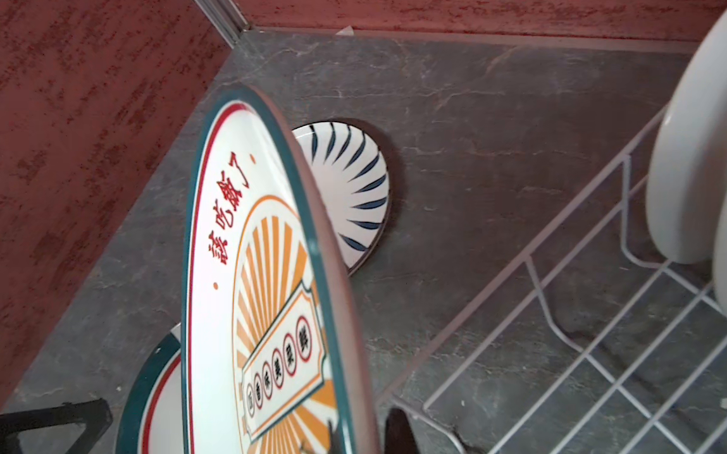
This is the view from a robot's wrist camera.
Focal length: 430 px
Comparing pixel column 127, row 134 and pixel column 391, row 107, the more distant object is pixel column 127, row 134.
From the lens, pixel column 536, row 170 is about 39.8 cm away.
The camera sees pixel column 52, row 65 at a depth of 52.2 cm.
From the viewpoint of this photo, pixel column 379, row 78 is 52.1 cm away.
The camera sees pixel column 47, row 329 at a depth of 60.0 cm.
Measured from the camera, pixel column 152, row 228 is 56.3 cm away.
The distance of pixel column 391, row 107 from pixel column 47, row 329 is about 54.6 cm.
